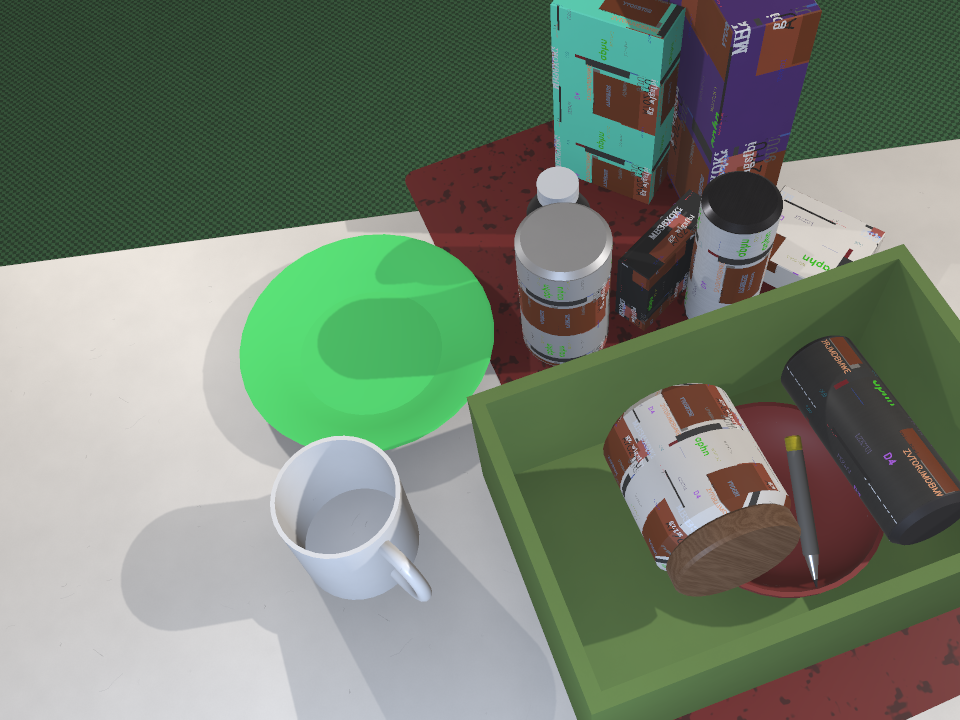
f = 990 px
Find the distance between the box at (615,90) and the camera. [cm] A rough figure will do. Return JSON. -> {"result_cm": 73}
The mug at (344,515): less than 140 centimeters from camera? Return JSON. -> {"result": true}
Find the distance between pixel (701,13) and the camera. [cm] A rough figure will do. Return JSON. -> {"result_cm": 66}
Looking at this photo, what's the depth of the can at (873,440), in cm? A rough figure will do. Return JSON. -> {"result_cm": 60}
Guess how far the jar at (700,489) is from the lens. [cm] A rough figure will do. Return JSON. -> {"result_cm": 56}
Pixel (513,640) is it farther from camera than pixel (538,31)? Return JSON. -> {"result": false}
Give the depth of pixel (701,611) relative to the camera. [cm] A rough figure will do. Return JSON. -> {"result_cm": 65}
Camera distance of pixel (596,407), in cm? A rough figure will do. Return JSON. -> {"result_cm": 66}
